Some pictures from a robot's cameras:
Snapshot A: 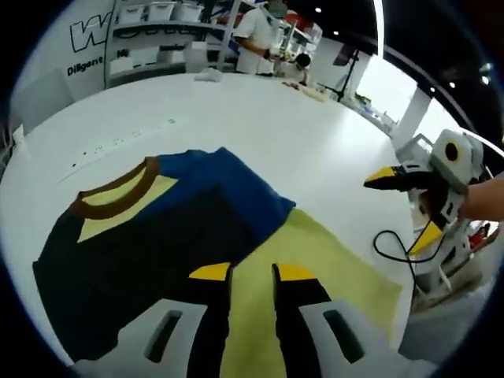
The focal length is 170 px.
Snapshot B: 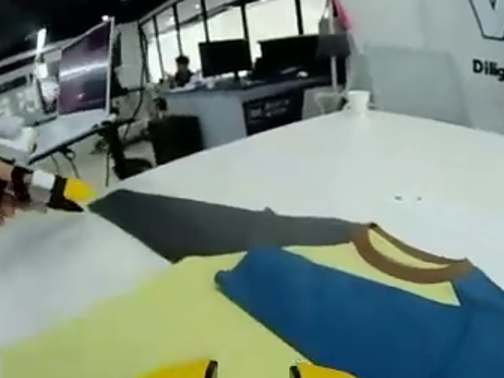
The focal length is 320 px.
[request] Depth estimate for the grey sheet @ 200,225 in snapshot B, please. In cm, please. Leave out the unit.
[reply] 41.7
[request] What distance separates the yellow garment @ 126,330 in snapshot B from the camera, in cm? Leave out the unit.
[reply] 25.4
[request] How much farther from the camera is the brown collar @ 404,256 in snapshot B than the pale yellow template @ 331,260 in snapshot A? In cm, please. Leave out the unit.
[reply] 12.2
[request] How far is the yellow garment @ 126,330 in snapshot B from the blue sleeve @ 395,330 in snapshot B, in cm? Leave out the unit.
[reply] 23.4
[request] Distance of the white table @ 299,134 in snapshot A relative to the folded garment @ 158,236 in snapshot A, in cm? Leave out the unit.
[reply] 39.3
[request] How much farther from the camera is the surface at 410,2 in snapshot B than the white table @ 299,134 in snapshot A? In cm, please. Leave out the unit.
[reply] 154.6
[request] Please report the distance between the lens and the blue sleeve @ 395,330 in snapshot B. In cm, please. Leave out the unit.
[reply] 21.6
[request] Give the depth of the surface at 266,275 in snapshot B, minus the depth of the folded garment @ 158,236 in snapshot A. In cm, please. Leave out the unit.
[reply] 15.6
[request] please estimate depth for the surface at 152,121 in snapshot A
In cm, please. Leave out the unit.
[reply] 29.4
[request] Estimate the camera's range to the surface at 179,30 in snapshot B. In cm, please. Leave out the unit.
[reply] 529.3
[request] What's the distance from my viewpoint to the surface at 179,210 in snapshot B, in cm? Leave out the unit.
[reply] 46.7
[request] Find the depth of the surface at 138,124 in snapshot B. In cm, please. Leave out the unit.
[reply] 424.8
